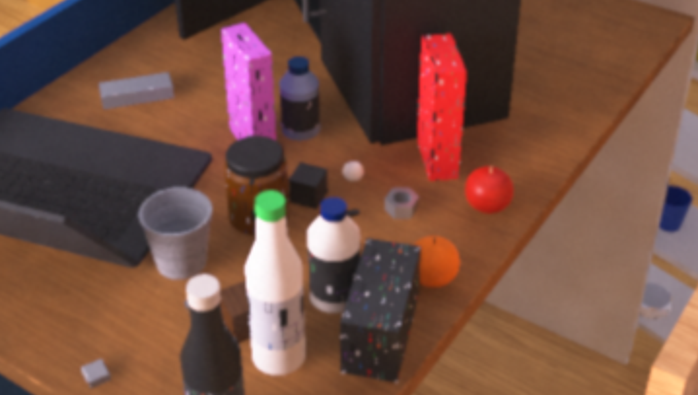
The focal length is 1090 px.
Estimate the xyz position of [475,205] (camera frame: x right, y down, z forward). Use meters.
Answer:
(0.164, 0.009, 1.425)

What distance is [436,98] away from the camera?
4.615 ft

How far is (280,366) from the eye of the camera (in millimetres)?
1232

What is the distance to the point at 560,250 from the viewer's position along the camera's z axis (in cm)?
229.8

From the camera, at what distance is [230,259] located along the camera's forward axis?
1.38 m

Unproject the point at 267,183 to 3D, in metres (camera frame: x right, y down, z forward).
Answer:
(-0.102, -0.017, 1.355)

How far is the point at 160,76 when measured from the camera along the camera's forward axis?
165.0cm

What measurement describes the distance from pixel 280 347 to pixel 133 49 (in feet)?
2.39

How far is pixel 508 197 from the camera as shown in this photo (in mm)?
1418

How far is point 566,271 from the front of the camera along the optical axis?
7.621 ft

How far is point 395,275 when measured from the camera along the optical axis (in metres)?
1.24

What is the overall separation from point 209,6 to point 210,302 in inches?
34.07
